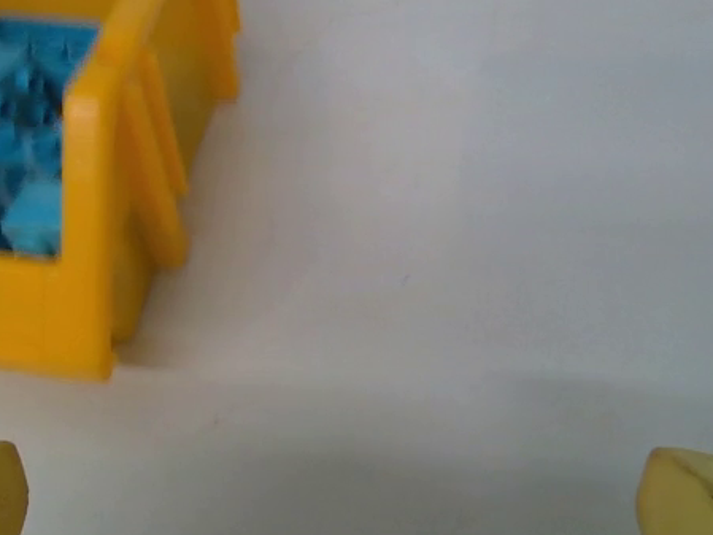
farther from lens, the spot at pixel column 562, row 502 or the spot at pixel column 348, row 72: spot at pixel column 348, row 72
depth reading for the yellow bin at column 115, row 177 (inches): 5.7
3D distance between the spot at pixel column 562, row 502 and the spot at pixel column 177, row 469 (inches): 3.8
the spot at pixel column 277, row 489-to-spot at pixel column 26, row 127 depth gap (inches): 2.7
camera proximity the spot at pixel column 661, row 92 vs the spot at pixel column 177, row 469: spot at pixel column 177, row 469
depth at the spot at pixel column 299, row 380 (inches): 6.8
